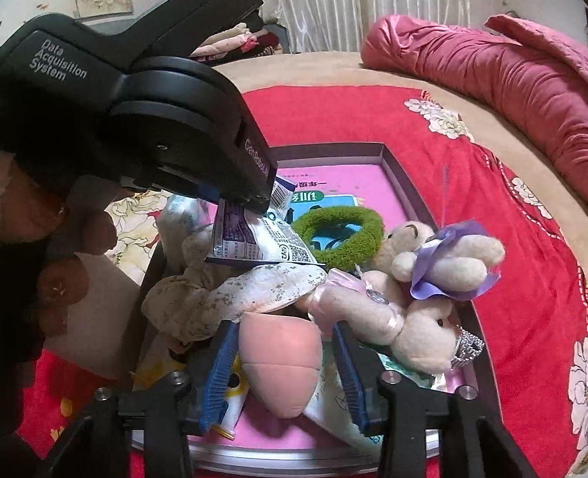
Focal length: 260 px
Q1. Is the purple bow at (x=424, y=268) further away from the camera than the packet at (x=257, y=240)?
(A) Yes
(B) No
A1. B

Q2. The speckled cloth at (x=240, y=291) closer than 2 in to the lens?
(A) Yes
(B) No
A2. B

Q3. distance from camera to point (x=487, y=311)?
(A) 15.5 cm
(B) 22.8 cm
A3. A

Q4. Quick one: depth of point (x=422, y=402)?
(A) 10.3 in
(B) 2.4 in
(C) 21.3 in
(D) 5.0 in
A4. B

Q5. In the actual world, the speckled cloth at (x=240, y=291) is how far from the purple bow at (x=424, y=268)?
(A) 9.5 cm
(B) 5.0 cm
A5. A

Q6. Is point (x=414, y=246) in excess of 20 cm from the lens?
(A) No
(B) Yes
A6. A

